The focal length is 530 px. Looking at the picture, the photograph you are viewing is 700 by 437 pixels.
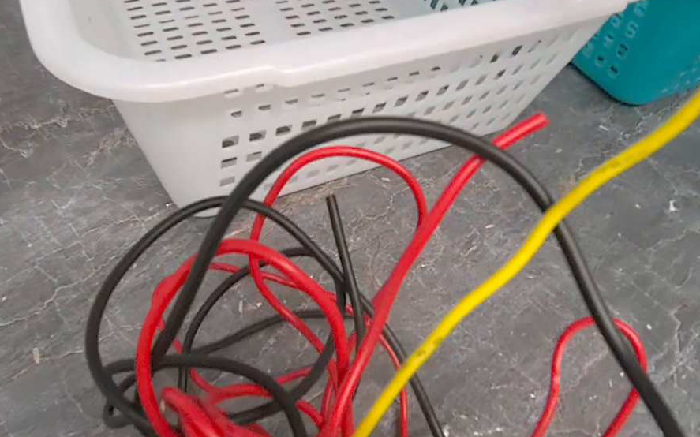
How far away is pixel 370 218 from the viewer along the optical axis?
10.26 inches

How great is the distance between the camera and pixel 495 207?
27.8cm

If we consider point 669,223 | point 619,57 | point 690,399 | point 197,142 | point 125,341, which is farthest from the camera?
point 619,57

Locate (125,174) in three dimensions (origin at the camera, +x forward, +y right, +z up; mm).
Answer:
(253, -111, 20)

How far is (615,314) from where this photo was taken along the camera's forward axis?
9.79 inches

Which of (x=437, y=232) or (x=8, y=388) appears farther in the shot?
(x=437, y=232)

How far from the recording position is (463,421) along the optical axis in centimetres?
20.6

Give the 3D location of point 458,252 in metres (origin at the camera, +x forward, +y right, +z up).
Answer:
(0.257, 0.050, -0.015)

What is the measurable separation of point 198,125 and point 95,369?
0.080 metres

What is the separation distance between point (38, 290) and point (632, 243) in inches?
10.96

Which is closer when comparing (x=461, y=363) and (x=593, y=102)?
(x=461, y=363)

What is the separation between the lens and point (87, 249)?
0.225 meters

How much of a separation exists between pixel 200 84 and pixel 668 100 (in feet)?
1.089

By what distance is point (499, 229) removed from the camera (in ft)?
0.883

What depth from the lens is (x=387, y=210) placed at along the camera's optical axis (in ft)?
0.870

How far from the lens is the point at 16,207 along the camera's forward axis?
231 mm

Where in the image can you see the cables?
(204,429)
